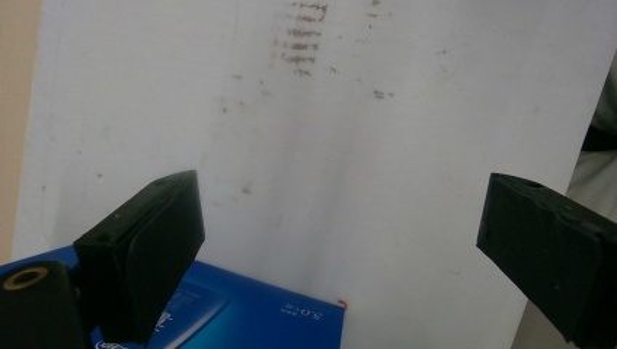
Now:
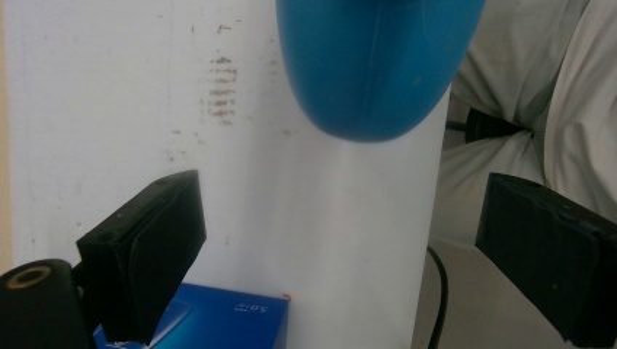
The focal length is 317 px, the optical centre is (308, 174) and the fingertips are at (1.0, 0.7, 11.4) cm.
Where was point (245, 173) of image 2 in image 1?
[315, 139]
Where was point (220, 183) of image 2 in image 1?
[281, 148]
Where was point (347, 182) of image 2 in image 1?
[446, 167]
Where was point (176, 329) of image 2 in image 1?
[210, 324]
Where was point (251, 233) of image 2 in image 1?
[310, 217]
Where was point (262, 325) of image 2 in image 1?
[314, 335]
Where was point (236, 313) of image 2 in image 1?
[283, 315]
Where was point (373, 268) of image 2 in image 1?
[462, 283]
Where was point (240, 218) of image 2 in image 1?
[300, 197]
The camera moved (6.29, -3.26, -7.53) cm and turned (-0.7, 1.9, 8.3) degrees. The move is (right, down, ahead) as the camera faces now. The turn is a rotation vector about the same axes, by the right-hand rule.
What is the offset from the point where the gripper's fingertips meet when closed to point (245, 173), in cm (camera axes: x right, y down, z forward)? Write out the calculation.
Match in image 1: (315, 139)
Lens distortion: small
With the camera's turn undone = (315, 139) rotated by (0.7, -1.9, -8.3) degrees = (299, 135)
Parallax in x = 299 − 245 = 54 px
Pixels from centre = 299 − 308 = -9 px
Depth = (focal length × move right − pixels from centre × move ahead) ÷ parallax = (317 × 6.29 − (-9) × (-7.53)) ÷ 54 = (1993.93 − 67.77) ÷ 54 = 1926.16 ÷ 54 = 35.7 cm
Right of the camera = (x − centre x) × depth ÷ focal length = (245 − 308) × 35.7 ÷ 317 = -7.1 cm
Down from the camera = (y − centre y) × depth ÷ focal length = (173 − 174) × 35.7 ÷ 317 = -0.1 cm
Offset = (right, down, depth) − fingertips = (-7.1, -0.1, 35.7) − (1.0, 0.7, 11.4) = (-8.1, -0.8, 24.3) cm
Between the fingers? no
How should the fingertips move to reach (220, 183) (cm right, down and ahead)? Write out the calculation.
Match in image 1: (281, 148)
Lens distortion: small
With the camera's turn undone = (281, 148) rotated by (0.7, -1.9, -8.3) degrees = (267, 149)
Parallax in x = 267 − 220 = 47 px
Pixels from centre = 267 − 308 = -41 px
Depth = (focal length × move right − pixels from centre × move ahead) ÷ parallax = (317 × 6.29 − (-41) × (-7.53)) ÷ 47 = (1993.93 − 308.73) ÷ 47 = 1685.2 ÷ 47 = 35.9 cm
Right of the camera = (x − centre x) × depth ÷ focal length = (220 − 308) × 35.9 ÷ 317 = -10.0 cm
Down from the camera = (y − centre y) × depth ÷ focal length = (183 − 174) × 35.9 ÷ 317 = 1.0 cm
Offset = (right, down, depth) − fingertips = (-10.0, 1.0, 35.9) − (1.0, 0.7, 11.4) = (-11.0, 0.3, 24.5) cm
Between the fingers? no
